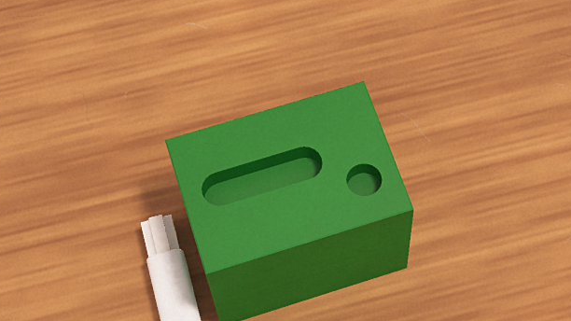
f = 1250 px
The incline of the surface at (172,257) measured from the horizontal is 1°.
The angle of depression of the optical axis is 65°.
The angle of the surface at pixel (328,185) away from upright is 90°.
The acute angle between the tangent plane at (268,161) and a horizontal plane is 89°.
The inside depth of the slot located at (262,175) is 1 cm.
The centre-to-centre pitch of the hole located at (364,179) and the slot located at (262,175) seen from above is 3 cm.
